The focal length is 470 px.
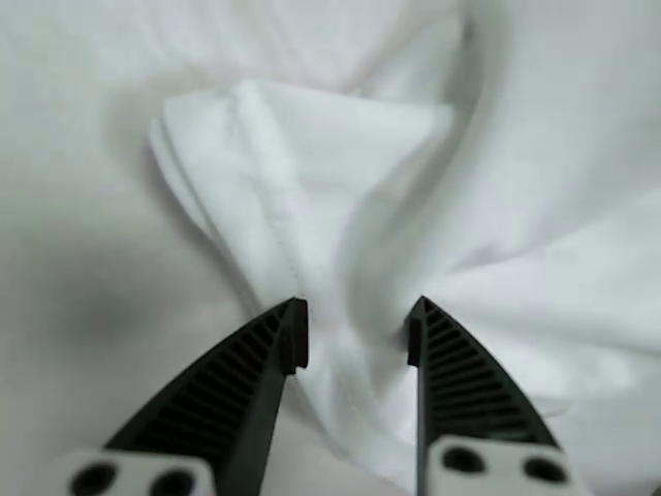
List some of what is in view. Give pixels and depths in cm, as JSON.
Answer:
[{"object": "white shirt", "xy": [310, 176], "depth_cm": 12.5}]

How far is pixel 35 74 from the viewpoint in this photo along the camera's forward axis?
4.20 inches

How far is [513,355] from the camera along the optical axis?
15.7 cm

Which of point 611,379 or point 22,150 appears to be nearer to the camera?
point 22,150

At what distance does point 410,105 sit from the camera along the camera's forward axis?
0.395 ft

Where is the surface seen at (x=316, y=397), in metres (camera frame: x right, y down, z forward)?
(-0.001, 0.050, 0.151)

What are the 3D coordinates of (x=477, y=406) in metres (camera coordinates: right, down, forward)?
(0.028, 0.030, 0.085)

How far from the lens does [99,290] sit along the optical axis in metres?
0.128

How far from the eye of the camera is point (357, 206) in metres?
0.132

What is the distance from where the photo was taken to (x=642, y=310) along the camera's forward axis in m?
0.153

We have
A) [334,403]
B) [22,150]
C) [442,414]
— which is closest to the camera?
[442,414]

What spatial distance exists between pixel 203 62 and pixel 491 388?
10.0 centimetres

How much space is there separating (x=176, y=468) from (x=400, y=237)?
0.281ft

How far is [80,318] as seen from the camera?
0.130 m

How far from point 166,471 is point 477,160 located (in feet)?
0.336

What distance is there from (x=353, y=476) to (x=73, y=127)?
6.14 inches

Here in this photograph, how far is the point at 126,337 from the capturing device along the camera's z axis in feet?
0.445

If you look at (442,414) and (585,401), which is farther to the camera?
(585,401)
